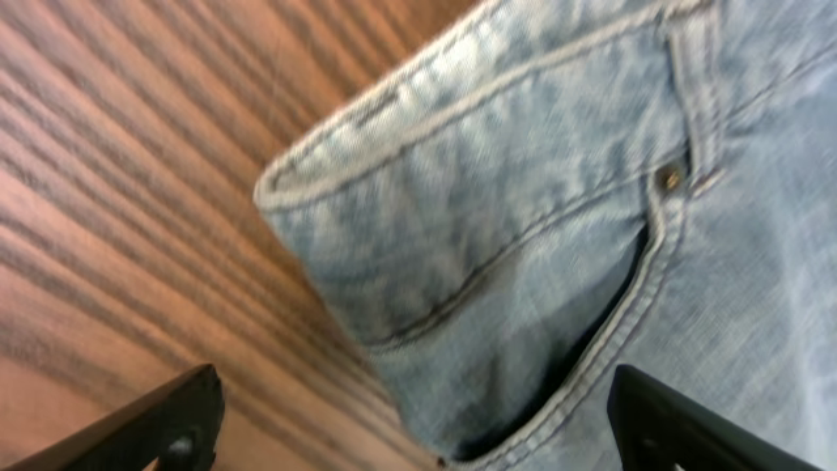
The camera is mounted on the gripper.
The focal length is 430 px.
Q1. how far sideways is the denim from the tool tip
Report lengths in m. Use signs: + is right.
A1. +0.04

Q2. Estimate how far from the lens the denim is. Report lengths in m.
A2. 0.12

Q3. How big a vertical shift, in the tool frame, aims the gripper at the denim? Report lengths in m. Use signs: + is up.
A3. +0.03

